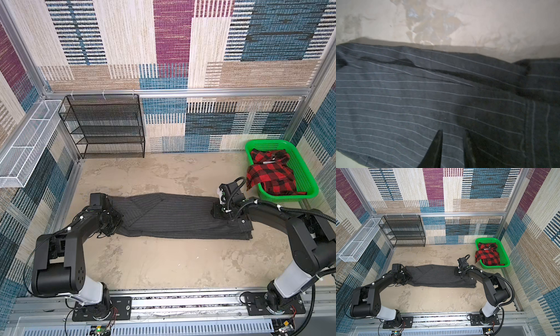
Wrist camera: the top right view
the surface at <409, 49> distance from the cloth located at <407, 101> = 7.1 cm
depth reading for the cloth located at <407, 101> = 13.9 cm
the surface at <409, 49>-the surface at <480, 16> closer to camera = The surface at <480, 16>
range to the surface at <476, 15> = 12.4 cm
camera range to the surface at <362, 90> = 16.2 cm
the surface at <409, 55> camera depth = 14.0 cm
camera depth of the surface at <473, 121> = 10.4 cm
